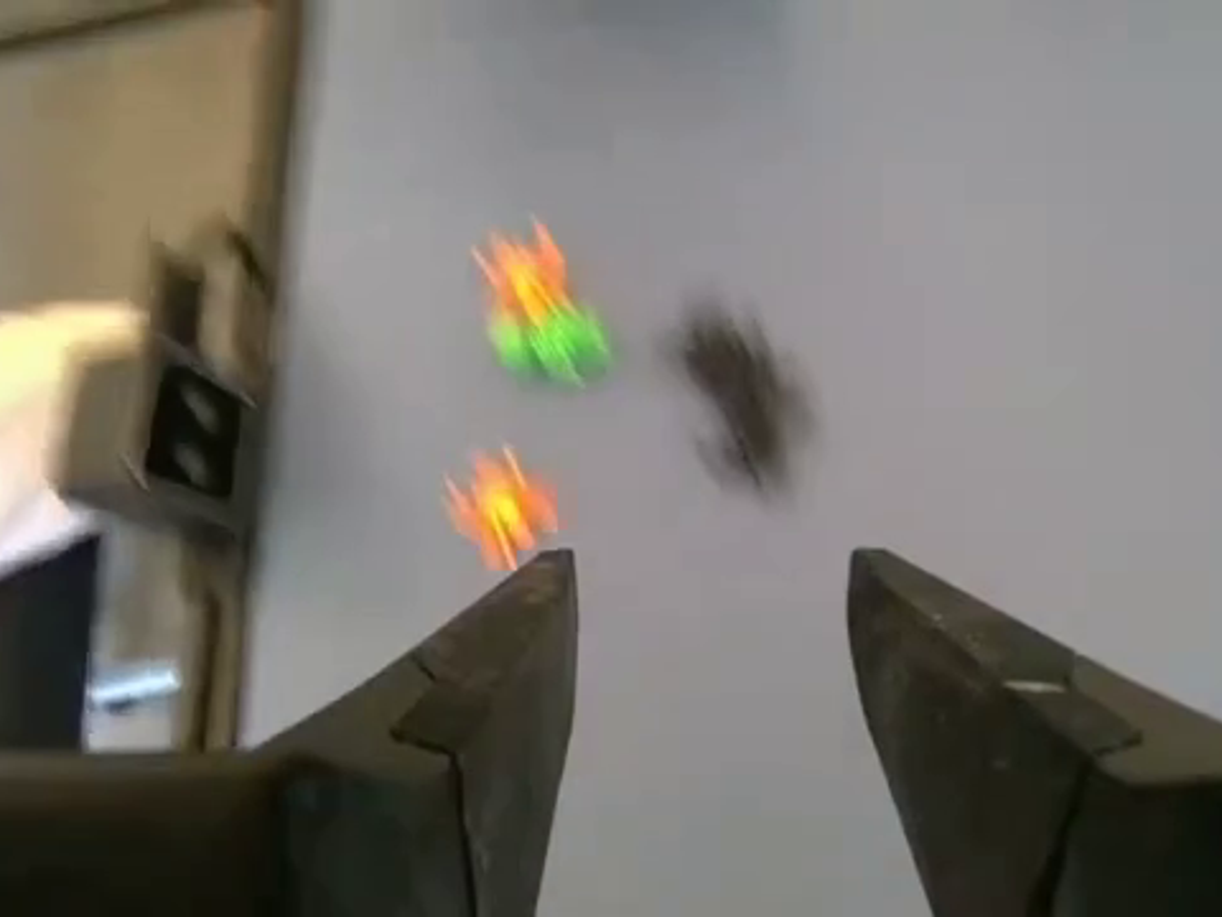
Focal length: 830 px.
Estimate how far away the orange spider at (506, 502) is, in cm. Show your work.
Actual size ≈ 2.6 cm
Edge pixels: (467, 536), (533, 480)
Apparent size = √((533 − 467)² + (536 − 480)²) = 87 px
Depth = focal length × actual size / apparent size = 830 × 2.6 / 87 = 24.8 cm
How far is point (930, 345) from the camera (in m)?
0.238
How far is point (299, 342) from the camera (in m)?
0.280
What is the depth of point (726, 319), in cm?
25.2
